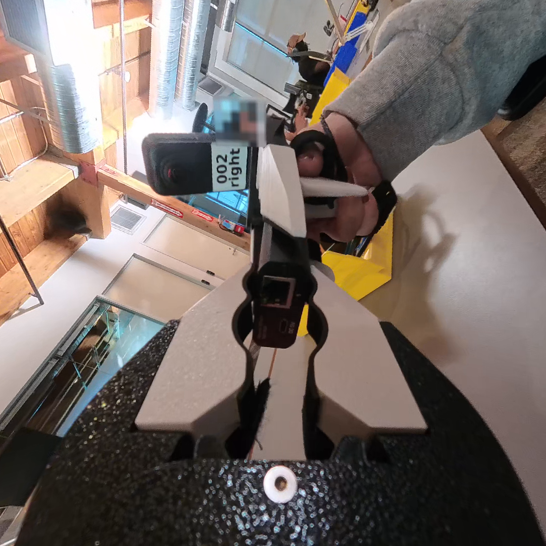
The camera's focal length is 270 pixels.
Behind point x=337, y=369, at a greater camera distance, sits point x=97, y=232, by fifteen feet.
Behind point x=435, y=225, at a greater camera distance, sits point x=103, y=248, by fourteen feet.
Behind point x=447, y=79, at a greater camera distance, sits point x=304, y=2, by sixteen feet.
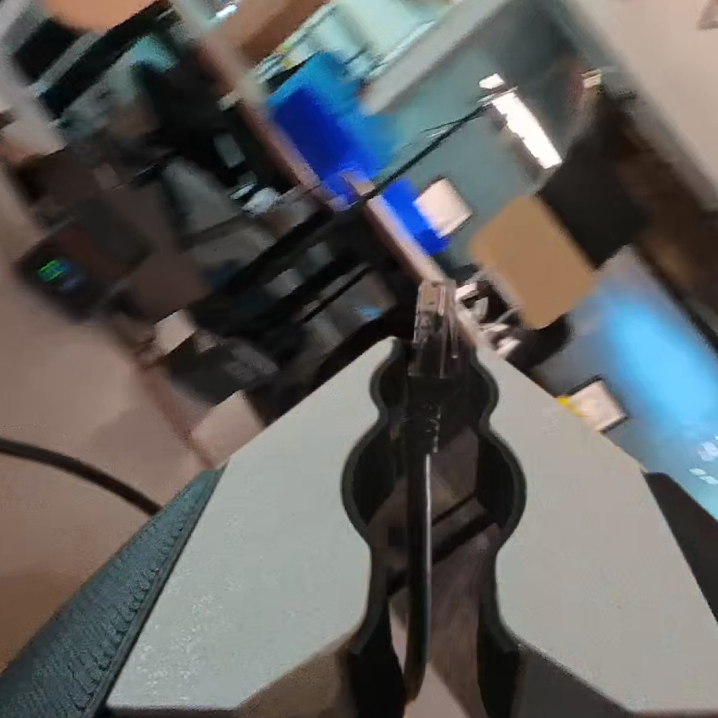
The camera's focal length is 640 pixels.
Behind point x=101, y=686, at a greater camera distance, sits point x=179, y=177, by eleven feet.
